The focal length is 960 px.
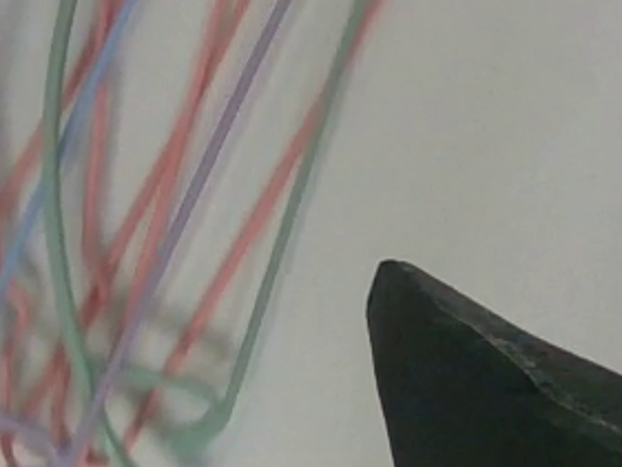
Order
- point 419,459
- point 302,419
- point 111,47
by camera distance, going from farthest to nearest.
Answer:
point 302,419 > point 111,47 > point 419,459

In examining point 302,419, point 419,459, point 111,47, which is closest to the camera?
point 419,459

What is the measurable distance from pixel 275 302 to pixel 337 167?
0.062 m

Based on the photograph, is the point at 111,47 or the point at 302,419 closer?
the point at 111,47

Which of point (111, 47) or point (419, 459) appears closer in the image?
point (419, 459)

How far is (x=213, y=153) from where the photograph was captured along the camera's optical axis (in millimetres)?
398

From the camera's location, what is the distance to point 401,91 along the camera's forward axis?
410 mm

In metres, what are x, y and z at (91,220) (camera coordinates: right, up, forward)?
(-0.091, 0.005, 0.389)

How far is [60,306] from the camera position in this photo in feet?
1.247

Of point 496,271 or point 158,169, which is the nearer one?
point 158,169

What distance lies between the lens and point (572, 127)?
423 millimetres

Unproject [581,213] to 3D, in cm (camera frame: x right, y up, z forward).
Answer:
(11.0, 0.9, 42.6)

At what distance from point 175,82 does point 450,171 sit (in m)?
0.121

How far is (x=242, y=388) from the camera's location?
1.336 feet

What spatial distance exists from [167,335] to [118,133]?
0.087m

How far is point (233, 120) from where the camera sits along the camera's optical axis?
39.9 centimetres

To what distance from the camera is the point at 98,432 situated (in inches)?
15.65

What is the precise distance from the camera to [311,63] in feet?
1.323

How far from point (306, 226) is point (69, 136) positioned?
106 mm

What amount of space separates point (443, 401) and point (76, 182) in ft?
0.969

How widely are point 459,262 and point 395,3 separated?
11.2 cm

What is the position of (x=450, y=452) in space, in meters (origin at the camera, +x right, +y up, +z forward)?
(0.016, -0.025, 0.119)

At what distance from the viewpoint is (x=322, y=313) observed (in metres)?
0.411
